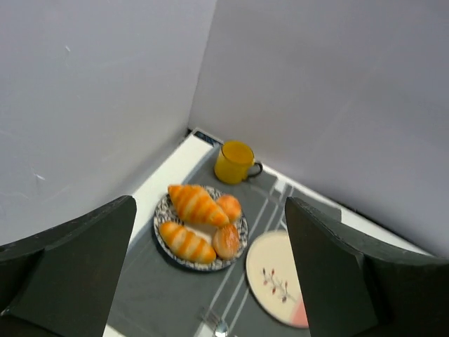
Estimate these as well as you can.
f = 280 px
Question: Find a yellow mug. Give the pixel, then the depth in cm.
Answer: (233,161), 67.9 cm

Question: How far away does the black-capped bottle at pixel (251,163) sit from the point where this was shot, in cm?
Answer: black-capped bottle not visible

